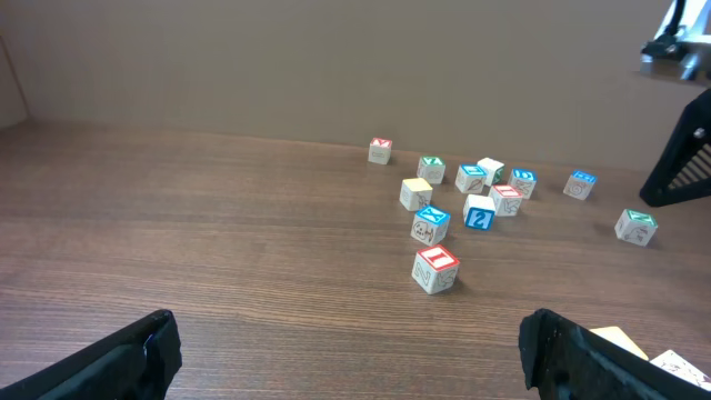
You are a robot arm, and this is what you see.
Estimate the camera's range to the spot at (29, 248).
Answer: Depth: 33.7 centimeters.
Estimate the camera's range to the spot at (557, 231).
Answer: Depth: 45.1 centimeters.
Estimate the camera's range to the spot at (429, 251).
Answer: Depth: 34.4 centimeters.
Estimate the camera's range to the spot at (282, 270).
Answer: Depth: 34.6 centimeters.
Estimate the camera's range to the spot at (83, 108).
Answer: Depth: 59.1 centimeters.
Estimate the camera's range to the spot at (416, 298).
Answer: Depth: 33.2 centimeters.
